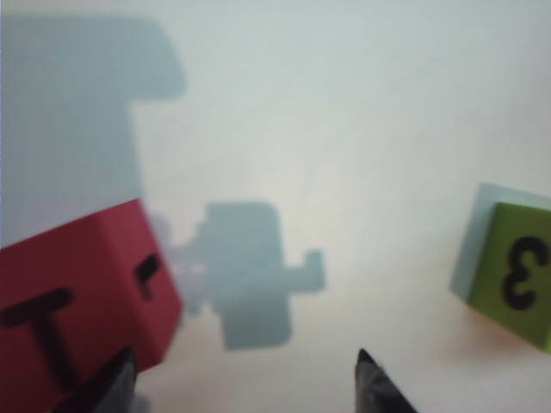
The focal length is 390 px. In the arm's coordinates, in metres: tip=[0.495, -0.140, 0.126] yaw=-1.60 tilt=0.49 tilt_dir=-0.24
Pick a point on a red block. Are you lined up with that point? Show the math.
Red block: pixel (87, 288)
Where the gripper would land: (241, 287)
Offset right in the image: about -0.045 m
Offset up in the image: about 0.013 m
Image right, in the arm's axes = (cos(yaw), sin(yaw)) = (cos(-1.60), sin(-1.60)) = (-0.029, -1.000)
Image up, in the arm's axes = (-sin(yaw), cos(yaw)) = (1.000, -0.029)
Move = offset right * image right + offset up * image up = -0.045 * (-0.029, -1.000) + 0.013 * (1.000, -0.029) = (0.014, 0.045) m
Goal = tip + move = (0.495, -0.140) + (0.014, 0.045) = (0.509, -0.095) m
Distance to move = sqrt(0.014^2 + 0.045^2) = 0.047 m
Lined up (within 0.02 m)? 0.047 >= 0.02, so no
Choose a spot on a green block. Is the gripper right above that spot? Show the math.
Green block: pixel (511, 286)
Where the gripper would land: (241, 287)
Offset right in the image: about 0.115 m
Offset up in the image: about 0.005 m
Image right, in the arm's axes = (cos(yaw), sin(yaw)) = (cos(-1.60), sin(-1.60)) = (-0.029, -1.000)
Image up, in the arm's axes = (-sin(yaw), cos(yaw)) = (1.000, -0.029)
Move = offset right * image right + offset up * image up = 0.115 * (-0.029, -1.000) + 0.005 * (1.000, -0.029) = (0.002, -0.115) m
Goal = tip + move = (0.495, -0.140) + (0.002, -0.115) = (0.497, -0.255) m
Distance to move = sqrt(0.002^2 + (-0.115)^2) = 0.115 m
Lined up (within 0.02 m)? 0.115 >= 0.02, so no
